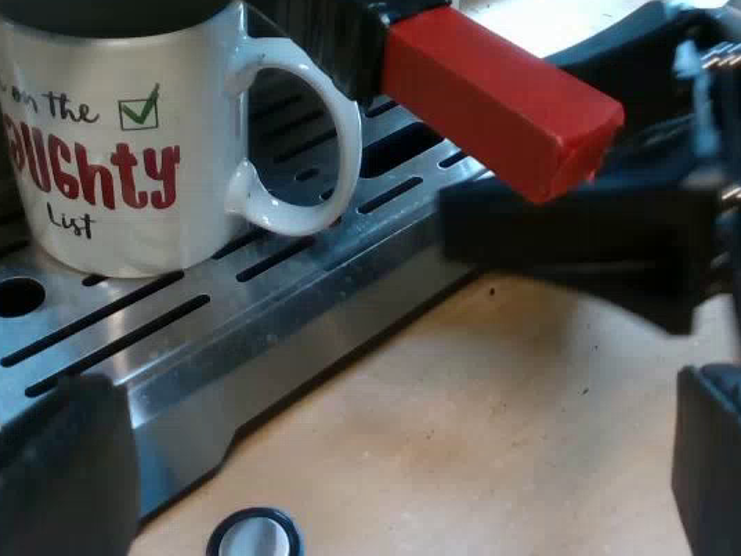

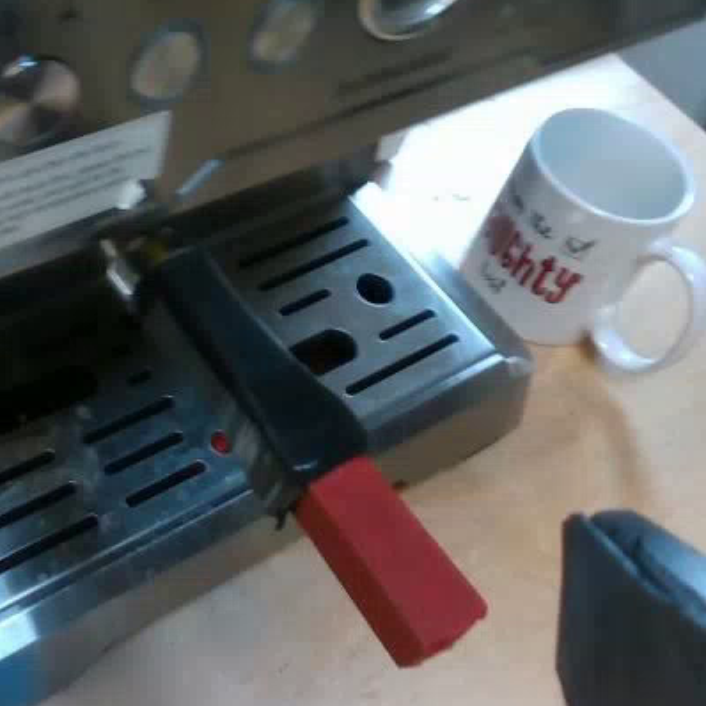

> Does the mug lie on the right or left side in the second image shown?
right
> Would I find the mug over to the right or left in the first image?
left
